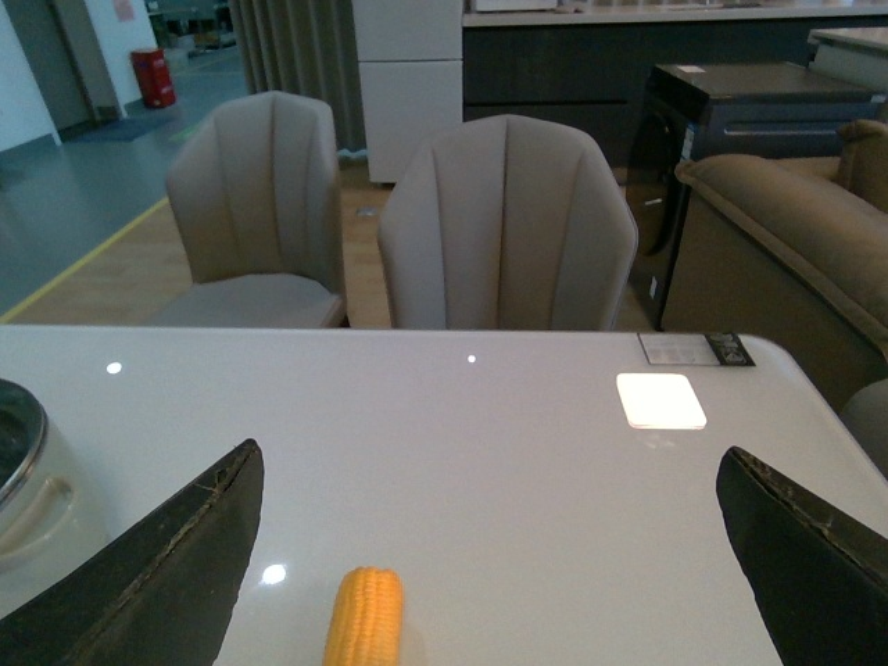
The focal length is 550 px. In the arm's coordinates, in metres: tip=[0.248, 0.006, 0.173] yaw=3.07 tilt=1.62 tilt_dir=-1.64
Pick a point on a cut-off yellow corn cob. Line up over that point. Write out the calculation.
Cut-off yellow corn cob: pixel (365, 616)
Spot straight below the gripper: below the image
Gap right in the image ≈ -0.069 m
Gap up in the image ≈ 0.161 m
Image right, in the arm's axes = (cos(yaw), sin(yaw)) = (cos(3.07), sin(3.07)) = (-0.997, 0.072)
Image up, in the arm's axes = (-sin(yaw), cos(yaw)) = (-0.072, -0.997)
Move = gap right * image right + gap up * image up = -0.069 * (-0.997, 0.072) + 0.161 * (-0.072, -0.997) = (0.057, -0.165) m
Target = tip + move = (0.248, 0.006) + (0.057, -0.165) = (0.305, -0.159) m
Length of the move = sqrt(0.057^2 + (-0.165)^2) = 0.175 m
Already lined up (within 0.02 m)? 0.175 >= 0.02, so no
